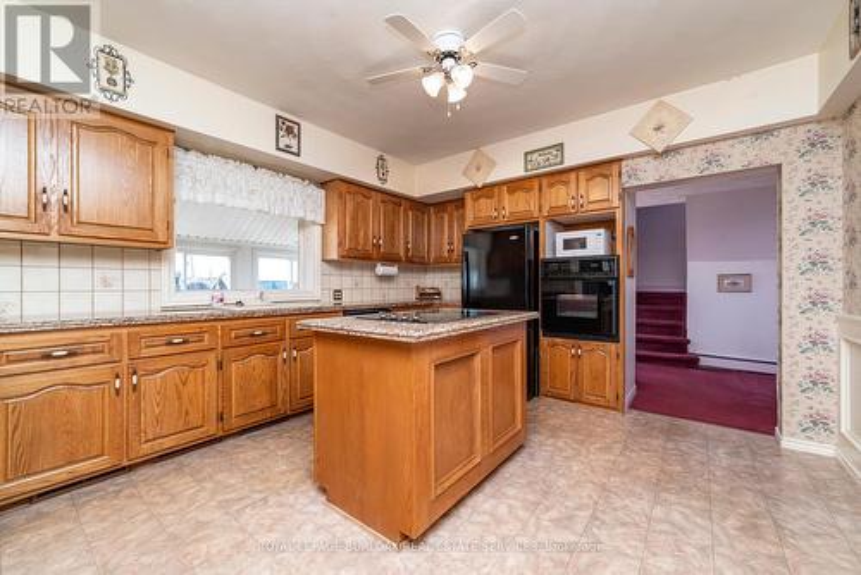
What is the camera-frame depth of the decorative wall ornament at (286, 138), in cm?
304.7
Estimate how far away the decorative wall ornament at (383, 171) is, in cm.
394.1
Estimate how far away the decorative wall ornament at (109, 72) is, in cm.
213.1
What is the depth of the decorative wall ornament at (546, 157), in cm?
343.0
